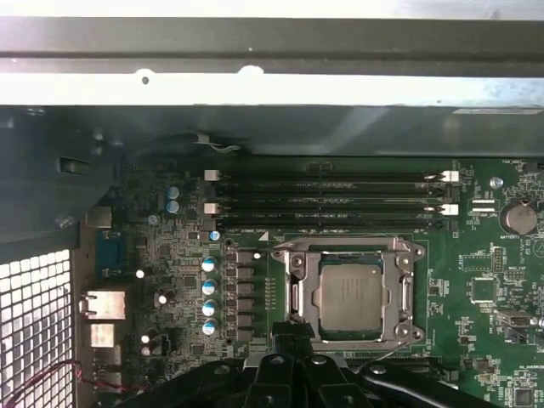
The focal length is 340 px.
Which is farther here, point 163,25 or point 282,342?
point 282,342

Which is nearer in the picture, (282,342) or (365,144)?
(282,342)

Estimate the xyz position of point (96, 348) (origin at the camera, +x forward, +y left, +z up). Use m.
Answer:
(0.211, 0.111, -0.089)

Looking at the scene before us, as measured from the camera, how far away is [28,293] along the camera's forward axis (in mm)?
156

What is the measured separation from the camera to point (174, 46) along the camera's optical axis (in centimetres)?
7.4

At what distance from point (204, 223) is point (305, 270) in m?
0.072

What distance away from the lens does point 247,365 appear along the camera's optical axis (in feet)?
0.375

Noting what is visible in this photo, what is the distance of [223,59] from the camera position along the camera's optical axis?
7.4cm

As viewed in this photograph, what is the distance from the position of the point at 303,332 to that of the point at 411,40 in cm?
11.6

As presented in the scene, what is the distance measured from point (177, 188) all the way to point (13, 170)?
118 millimetres

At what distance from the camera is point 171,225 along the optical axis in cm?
22.7

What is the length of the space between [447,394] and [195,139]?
15.1 cm

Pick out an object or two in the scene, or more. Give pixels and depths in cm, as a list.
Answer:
- cpu [348, 297]: 22.0 cm

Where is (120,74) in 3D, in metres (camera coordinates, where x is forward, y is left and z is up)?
(0.074, 0.034, 0.030)

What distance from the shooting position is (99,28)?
0.073m

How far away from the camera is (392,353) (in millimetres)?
228

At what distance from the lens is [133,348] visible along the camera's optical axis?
0.224 metres
